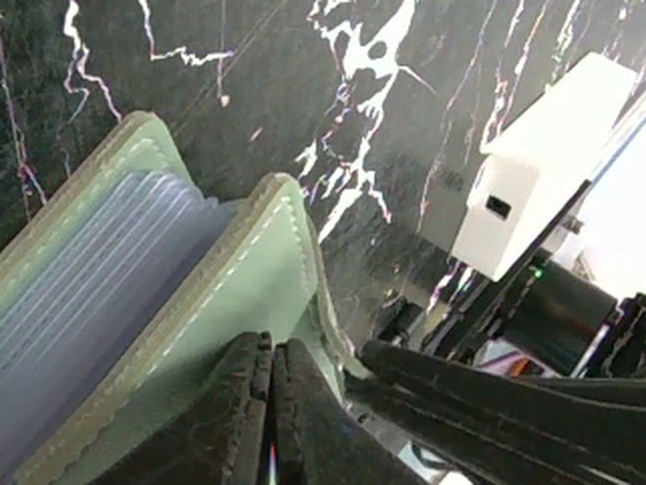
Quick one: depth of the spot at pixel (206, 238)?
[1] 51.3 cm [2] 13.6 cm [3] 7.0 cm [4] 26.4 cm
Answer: 2
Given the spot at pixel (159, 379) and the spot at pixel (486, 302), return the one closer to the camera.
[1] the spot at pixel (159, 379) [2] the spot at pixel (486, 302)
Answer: 1
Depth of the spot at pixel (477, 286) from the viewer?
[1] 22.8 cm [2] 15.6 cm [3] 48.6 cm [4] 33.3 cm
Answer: 3
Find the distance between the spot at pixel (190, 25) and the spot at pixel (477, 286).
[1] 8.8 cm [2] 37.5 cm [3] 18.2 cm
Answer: 2
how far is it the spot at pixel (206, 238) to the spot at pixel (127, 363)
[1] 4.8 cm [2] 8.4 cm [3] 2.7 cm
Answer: 3
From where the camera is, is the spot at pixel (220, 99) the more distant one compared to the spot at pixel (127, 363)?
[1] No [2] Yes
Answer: 2
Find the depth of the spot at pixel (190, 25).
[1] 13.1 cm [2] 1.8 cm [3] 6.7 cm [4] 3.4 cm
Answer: 1
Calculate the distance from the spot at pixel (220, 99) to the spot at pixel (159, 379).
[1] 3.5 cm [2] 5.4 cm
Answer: 2
